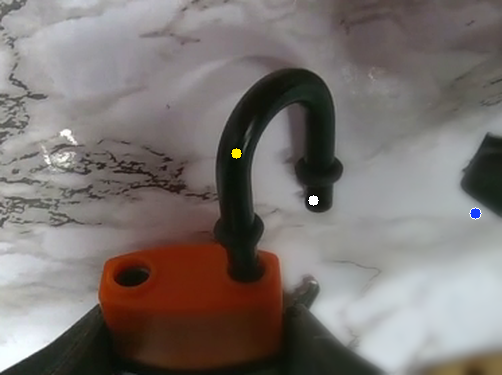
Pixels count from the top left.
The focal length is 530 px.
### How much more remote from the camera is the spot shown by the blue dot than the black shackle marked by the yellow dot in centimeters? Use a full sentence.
The offset in depth of the spot shown by the blue dot relative to the black shackle marked by the yellow dot is 4.3 centimetres.

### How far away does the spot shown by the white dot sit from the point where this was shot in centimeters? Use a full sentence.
The scene depth at the spot shown by the white dot is 13.0 centimetres.

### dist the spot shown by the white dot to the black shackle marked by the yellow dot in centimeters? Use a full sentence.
A straight line from the spot shown by the white dot to the black shackle marked by the yellow dot would be 3.8 centimetres long.

